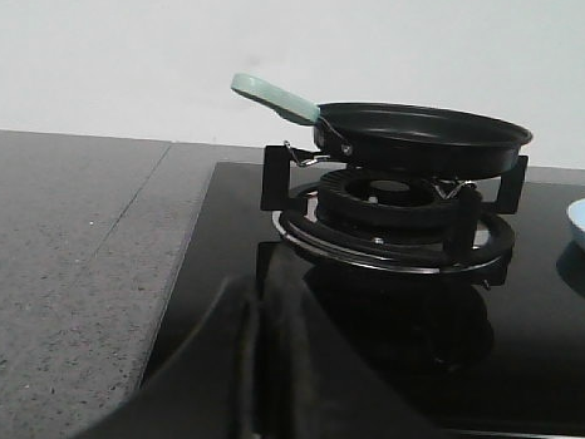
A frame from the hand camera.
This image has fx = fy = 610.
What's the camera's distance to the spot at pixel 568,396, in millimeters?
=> 293
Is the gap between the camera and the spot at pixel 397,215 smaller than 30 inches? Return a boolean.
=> true
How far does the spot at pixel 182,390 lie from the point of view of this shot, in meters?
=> 0.077
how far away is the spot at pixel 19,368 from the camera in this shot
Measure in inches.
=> 11.2
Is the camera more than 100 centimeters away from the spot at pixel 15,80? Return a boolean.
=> false
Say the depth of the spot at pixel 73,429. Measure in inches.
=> 10.5
